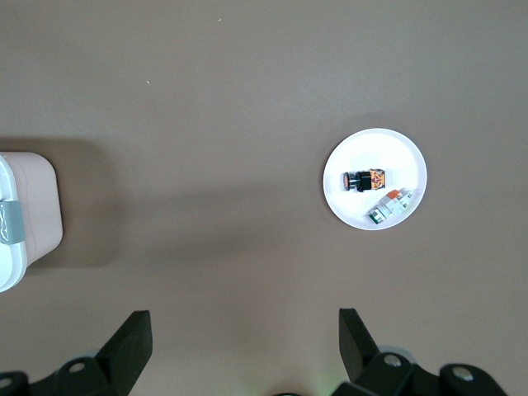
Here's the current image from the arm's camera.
- in-hand camera vertical offset from the tool axis to the switch at (367, 179): up: 4.8 centimeters
- the switch at (367, 179) approach depth from fingertips: 40.1 centimeters
- the switch at (367, 179) left or right of hand: right
